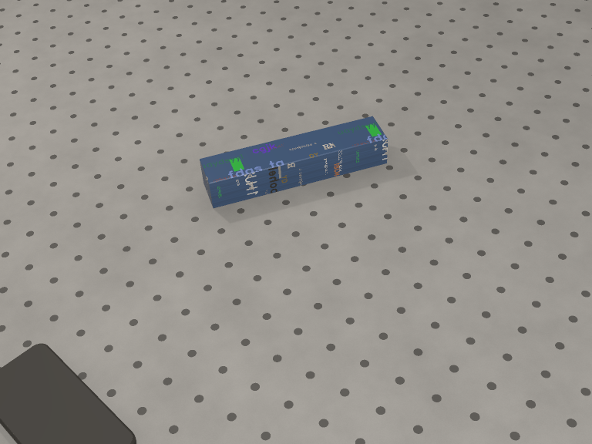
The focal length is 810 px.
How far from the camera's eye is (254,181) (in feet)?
2.683

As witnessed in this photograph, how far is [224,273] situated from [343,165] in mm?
178

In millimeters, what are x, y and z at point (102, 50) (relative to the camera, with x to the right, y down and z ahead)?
(-250, -222, 1048)

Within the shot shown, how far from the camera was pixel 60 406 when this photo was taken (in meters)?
0.656

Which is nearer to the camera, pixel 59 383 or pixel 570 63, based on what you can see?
pixel 59 383

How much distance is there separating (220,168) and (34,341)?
9.62 inches

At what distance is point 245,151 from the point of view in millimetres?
832

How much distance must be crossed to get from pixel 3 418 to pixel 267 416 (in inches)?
8.34

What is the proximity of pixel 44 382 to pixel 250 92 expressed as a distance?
44.0cm

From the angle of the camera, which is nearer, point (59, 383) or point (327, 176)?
point (59, 383)

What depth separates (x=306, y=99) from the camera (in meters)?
0.951

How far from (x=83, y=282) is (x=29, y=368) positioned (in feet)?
0.345

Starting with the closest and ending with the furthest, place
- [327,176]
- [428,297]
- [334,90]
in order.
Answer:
[428,297]
[327,176]
[334,90]

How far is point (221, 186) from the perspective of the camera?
2.652ft

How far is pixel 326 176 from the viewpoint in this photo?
845 mm

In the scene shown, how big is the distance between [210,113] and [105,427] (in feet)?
1.375

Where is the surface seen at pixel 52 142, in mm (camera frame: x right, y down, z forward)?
(-276, -90, 916)

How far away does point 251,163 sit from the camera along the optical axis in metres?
0.818

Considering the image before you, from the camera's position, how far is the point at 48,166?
885mm

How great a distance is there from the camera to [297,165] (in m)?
0.822

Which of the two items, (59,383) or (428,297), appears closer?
(59,383)

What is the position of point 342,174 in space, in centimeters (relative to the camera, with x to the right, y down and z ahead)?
(4.9, -5.0, 85.1)

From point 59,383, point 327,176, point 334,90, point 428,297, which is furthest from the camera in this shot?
point 334,90
